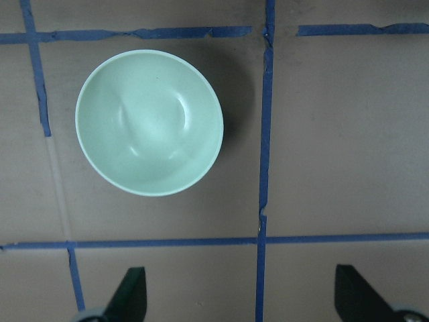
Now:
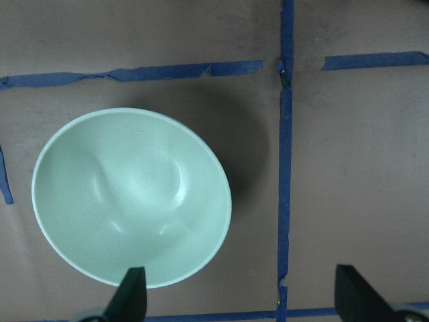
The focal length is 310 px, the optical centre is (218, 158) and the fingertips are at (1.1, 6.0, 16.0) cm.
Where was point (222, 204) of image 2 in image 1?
[215, 135]
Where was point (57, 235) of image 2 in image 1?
[92, 154]
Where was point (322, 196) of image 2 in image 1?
[295, 138]
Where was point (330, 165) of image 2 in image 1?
[302, 112]
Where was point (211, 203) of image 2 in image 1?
[207, 135]
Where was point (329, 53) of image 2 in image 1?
[301, 22]
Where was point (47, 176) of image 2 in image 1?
[86, 105]
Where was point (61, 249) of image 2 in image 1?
[95, 164]
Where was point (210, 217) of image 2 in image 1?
[206, 145]
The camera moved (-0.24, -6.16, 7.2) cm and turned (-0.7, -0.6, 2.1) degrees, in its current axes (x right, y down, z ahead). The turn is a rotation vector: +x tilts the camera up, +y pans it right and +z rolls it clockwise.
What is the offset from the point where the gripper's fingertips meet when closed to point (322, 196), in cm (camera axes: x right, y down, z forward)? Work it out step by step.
Match in image 1: (295, 138)
Lens distortion: small
Without the rotation = (295, 138) rotated by (0.7, 0.6, -2.1) degrees = (298, 131)
Disparity in y = 131 - 196 = -65 px
Pixels from centre = 131 - 158 = -27 px
Depth = (focal length * move down - pixels from centre * move ahead) / disparity = (310 * (-6.16) - (-27) * 7.2) / (-65) = (-1909.6 - (-194.4)) / (-65) = -1715.2 / (-65) = 26.4 cm
Right of the camera = (x - centre x) * depth / focal length = (322 - 218) * 26.4 / 310 = 8.9 cm
Down from the camera = (y - centre y) * depth / focal length = (196 - 158) * 26.4 / 310 = 3.2 cm
Offset = (right, down, depth) - fingertips = (8.9, 3.2, 26.4) - (1.1, 6.0, 16.0) = (7.8, -2.8, 10.4) cm
Between the fingers? no
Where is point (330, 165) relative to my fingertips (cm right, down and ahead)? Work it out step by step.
Match in image 1: (302, 112)
Lens distortion: small
Without the rotation = (302, 112) rotated by (0.7, 0.6, -2.1) degrees = (304, 105)
Disparity in y = 105 - 165 = -60 px
Pixels from centre = 105 - 158 = -53 px
Depth = (focal length * move down - pixels from centre * move ahead) / disparity = (310 * (-6.16) - (-53) * 7.2) / (-60) = (-1909.6 - (-381.6)) / (-60) = -1528 / (-60) = 25.5 cm
Right of the camera = (x - centre x) * depth / focal length = (330 - 218) * 25.5 / 310 = 9.2 cm
Down from the camera = (y - centre y) * depth / focal length = (165 - 158) * 25.5 / 310 = 0.6 cm
Offset = (right, down, depth) - fingertips = (9.2, 0.6, 25.5) - (1.1, 6.0, 16.0) = (8.1, -5.4, 9.5) cm
Between the fingers? no
